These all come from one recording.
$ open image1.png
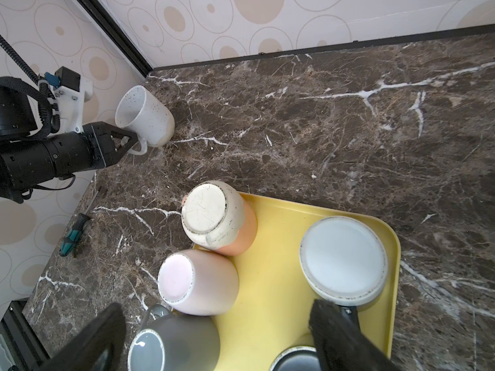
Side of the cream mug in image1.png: left.
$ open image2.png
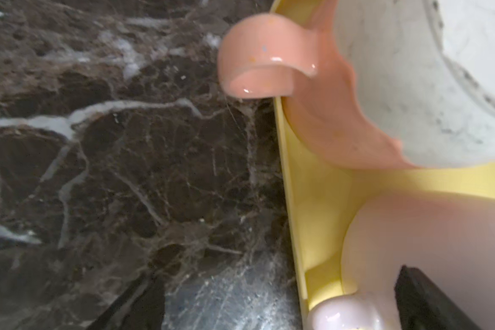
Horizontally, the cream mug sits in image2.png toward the right.
